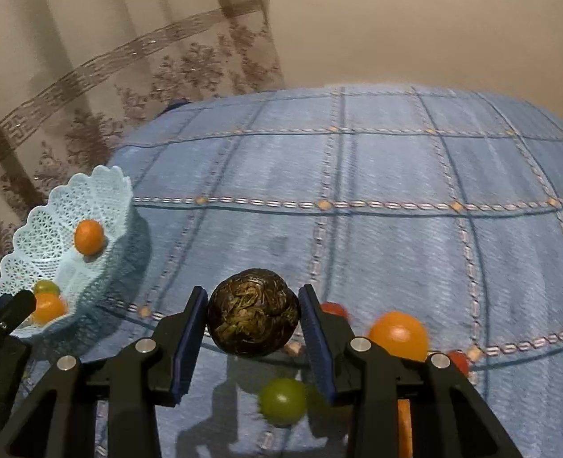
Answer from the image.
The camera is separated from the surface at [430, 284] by 0.18 m.
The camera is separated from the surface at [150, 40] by 0.45 m.
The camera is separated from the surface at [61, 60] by 0.28 m.
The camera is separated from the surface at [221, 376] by 0.16 m.
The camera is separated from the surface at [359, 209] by 0.24 m.
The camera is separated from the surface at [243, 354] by 0.11 m.
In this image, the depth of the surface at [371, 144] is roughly 0.29 m.
